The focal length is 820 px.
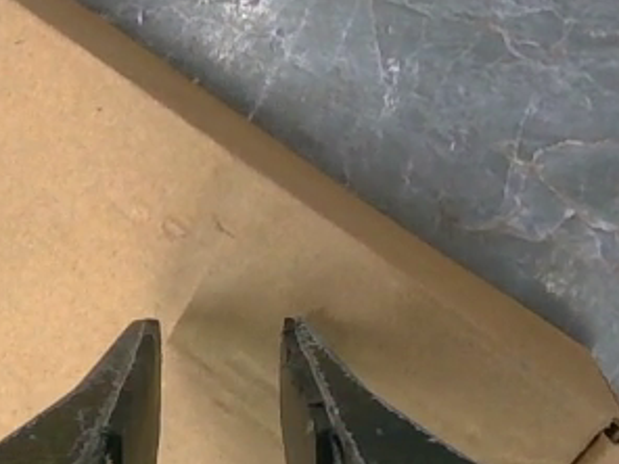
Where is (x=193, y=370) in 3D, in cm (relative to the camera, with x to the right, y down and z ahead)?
(-2.3, 2.7, 15.7)

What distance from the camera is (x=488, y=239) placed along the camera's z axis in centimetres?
19.4

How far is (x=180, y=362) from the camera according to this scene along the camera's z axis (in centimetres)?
15.7

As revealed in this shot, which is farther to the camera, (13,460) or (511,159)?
(511,159)

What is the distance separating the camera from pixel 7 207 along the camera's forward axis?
0.521ft

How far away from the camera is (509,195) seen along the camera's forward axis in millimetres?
192

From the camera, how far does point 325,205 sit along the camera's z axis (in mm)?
158

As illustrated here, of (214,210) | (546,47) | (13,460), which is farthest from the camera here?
(546,47)

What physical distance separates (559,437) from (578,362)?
0.083ft

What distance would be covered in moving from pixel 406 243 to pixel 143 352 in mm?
71

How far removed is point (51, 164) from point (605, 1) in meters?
0.12

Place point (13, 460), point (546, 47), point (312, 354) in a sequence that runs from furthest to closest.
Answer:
point (546, 47)
point (312, 354)
point (13, 460)

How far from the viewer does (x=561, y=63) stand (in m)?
0.19

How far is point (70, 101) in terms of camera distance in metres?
0.15

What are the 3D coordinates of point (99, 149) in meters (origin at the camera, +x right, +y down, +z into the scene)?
(-0.040, -0.016, 0.152)

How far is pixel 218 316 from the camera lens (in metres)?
0.15

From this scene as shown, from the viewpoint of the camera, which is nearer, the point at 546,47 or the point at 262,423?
the point at 262,423

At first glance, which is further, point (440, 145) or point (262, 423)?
point (440, 145)

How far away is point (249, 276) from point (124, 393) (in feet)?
0.16

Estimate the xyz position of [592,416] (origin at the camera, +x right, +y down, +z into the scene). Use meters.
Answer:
(0.049, 0.032, 0.148)

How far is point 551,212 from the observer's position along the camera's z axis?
0.625 ft

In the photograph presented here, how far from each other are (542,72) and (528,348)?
0.07m

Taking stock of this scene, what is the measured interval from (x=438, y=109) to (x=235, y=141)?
56 mm
